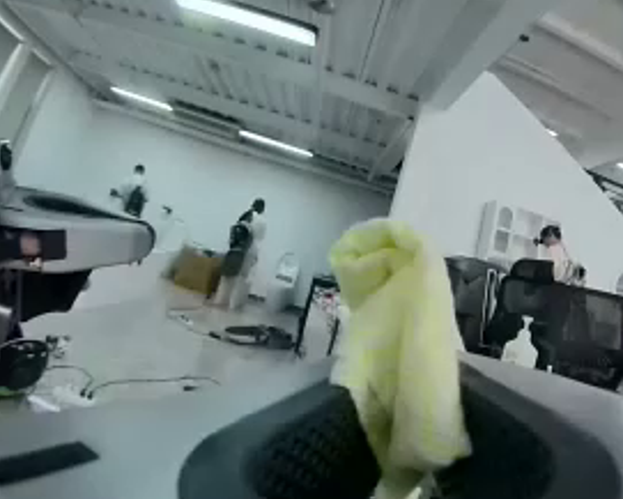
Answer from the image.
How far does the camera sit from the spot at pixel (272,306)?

Roughly 19 ft.

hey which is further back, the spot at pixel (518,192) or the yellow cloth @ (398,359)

The spot at pixel (518,192).

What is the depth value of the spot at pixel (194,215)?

Roughly 19 ft.

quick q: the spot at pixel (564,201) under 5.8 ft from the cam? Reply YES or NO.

NO.

